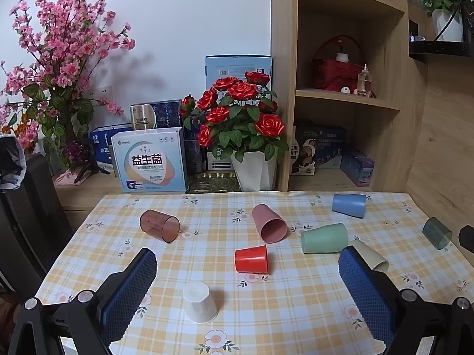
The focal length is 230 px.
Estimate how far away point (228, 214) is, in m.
0.670
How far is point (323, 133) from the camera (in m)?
0.960
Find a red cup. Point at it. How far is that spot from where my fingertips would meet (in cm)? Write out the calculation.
Where the fingertips would meet: at (245, 242), depth ≈ 13.1 cm
Red cup: at (252, 259), depth ≈ 44.4 cm
Forward = object depth − fingertip depth = 44.4 − 13.1 = 31.3 cm
Right of the fingertips ≈ 1.3 cm
Down from the fingertips ≈ 12.0 cm
Distance = √(forward² + right² + down²) = √(31.3² + 1.3² + 12.0²) = 33.5 cm
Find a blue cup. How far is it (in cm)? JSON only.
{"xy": [349, 205], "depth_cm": 64.0}
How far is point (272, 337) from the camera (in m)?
0.331
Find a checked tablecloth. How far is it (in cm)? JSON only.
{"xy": [284, 325], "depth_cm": 35.1}
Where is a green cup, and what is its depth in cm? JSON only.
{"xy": [324, 238], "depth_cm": 49.6}
